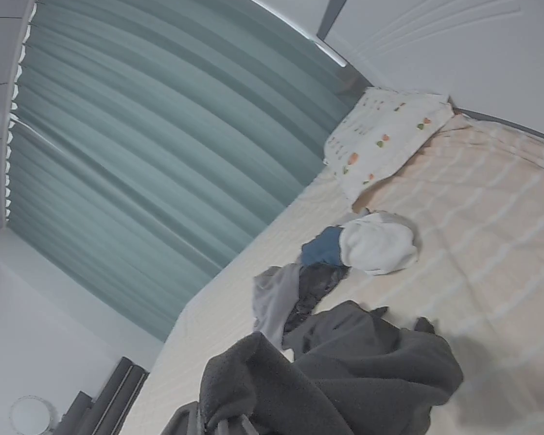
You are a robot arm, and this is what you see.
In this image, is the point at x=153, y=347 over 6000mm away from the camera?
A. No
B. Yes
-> A
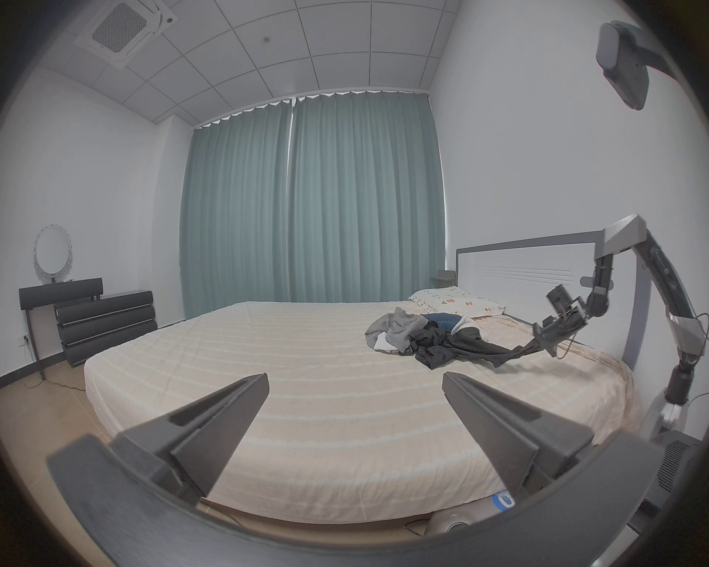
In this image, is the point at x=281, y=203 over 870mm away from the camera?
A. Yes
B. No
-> A
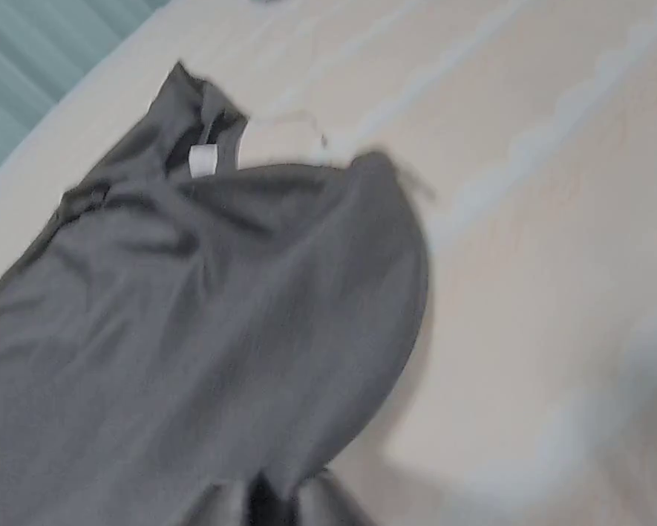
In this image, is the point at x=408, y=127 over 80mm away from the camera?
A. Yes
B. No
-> A
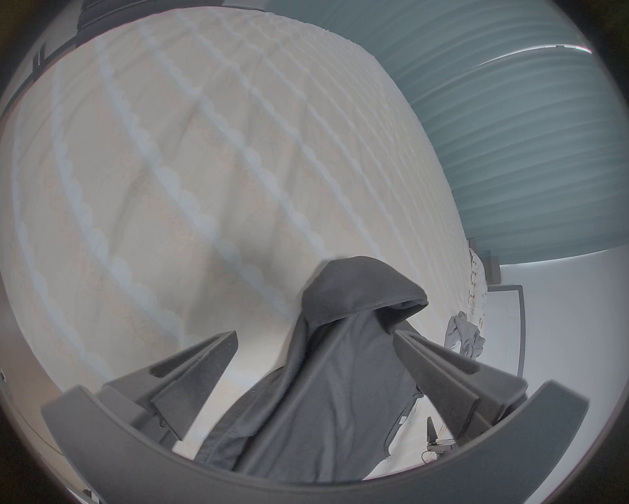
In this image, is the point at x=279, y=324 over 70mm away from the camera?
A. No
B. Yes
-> B
